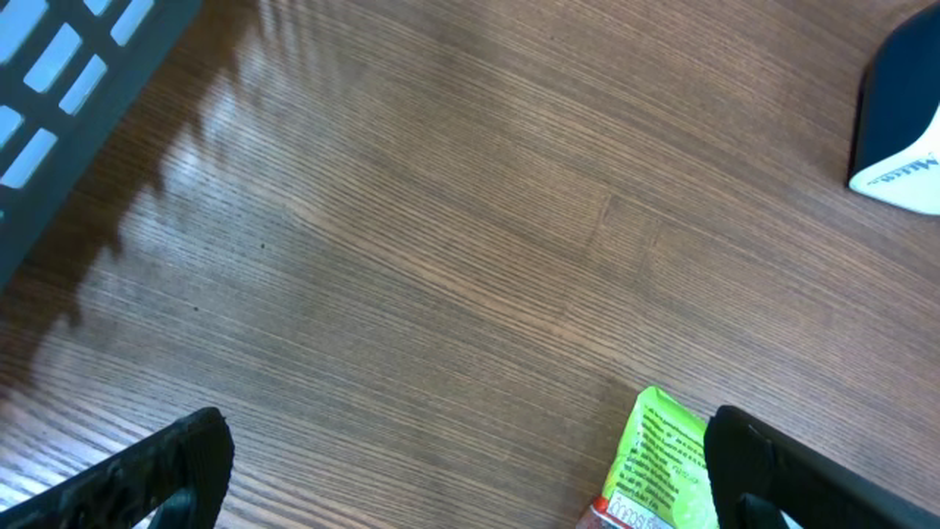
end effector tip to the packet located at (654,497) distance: 20.3 cm
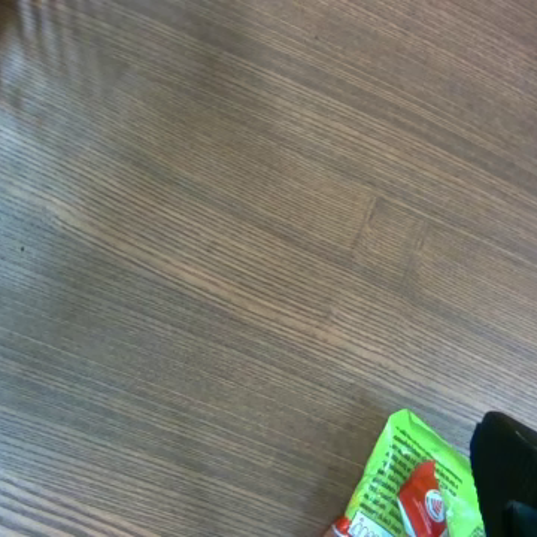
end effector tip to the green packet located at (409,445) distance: 19.8 cm
